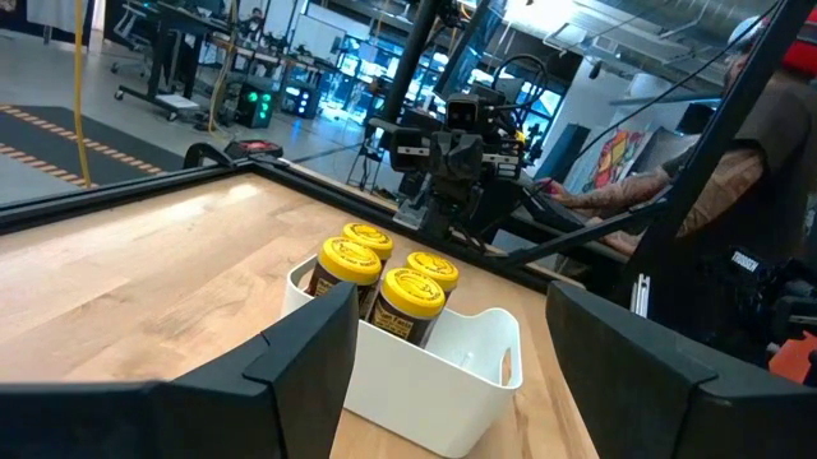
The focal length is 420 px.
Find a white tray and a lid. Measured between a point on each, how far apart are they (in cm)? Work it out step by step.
White tray: pixel (429, 393), depth ~ 29.9 cm
Lid: pixel (412, 292), depth ~ 29.8 cm
Offset in the image plane ~ 7.4 cm
Depth offset = 29.9 - 29.8 = 0.1 cm
Total distance = sqrt(offset in the image plane**2 + depth offset**2) = sqrt(7.4**2 + 0.1**2) = 7.4 cm
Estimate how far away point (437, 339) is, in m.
0.43
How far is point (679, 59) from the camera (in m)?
4.54
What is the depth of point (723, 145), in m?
0.66
